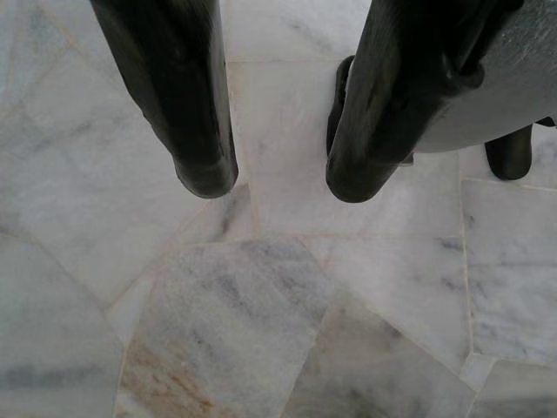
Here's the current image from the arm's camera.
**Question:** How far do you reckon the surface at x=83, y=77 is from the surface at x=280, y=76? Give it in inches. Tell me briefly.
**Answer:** Just about 13.7 inches.

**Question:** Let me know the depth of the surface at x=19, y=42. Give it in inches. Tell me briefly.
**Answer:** Depth: 23.6 inches.

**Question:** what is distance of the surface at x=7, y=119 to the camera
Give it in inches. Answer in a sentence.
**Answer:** The camera is 24.2 inches from the surface at x=7, y=119.

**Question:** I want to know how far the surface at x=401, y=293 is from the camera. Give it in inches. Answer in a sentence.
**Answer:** Its depth is about 24.3 inches.

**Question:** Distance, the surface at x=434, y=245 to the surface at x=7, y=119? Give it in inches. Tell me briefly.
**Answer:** Close to 31.5 inches.

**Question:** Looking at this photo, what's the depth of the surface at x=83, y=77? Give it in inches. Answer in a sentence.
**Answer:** I'd estimate 23.7 inches.

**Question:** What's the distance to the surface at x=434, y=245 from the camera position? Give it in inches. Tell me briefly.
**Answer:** 24.0 inches from the camera.

